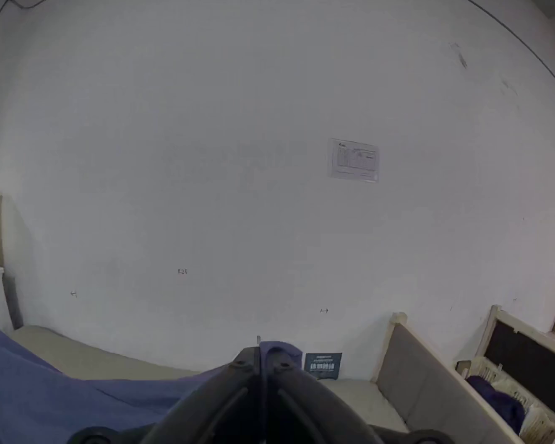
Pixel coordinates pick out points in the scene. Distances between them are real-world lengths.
- I want to know how far the spot at pixel (469, 220) is from the spot at pixel (168, 297). Round it. Spell it out.
- One hundred forty-eight centimetres
- Straight-line distance, the spot at pixel (341, 328) to the spot at pixel (247, 323)? Round it. Spell it out.
- Forty-two centimetres
- In the actual world, the spot at pixel (397, 201) is how far from the spot at pixel (452, 280)? Round it. Spell it out.
- Fifty-three centimetres
- i need the depth for the spot at pixel (168, 297)
Round it. Spell it out.
- Ninety-one centimetres
- Depth to the spot at pixel (452, 280), please. Round it. Spell it out.
- Ninety-seven centimetres
- Work out how far the spot at pixel (469, 220) is from the camera's viewpoint. Round it. Spell it out.
- Ninety-six centimetres
- Tell me the distance from the viewpoint to the spot at pixel (304, 363). Round it. Spell it out.
- Ninety-five centimetres
